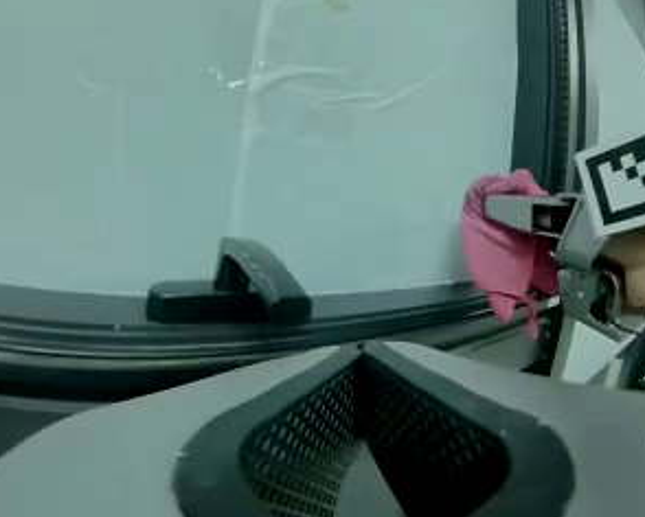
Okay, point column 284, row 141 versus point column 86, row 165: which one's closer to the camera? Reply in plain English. Point column 86, row 165 is the nearer one.
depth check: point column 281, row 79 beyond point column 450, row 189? No
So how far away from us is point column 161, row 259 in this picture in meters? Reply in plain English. It's roughly 0.257 m from the lens.
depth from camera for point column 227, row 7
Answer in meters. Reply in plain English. 0.217 m, roughly.
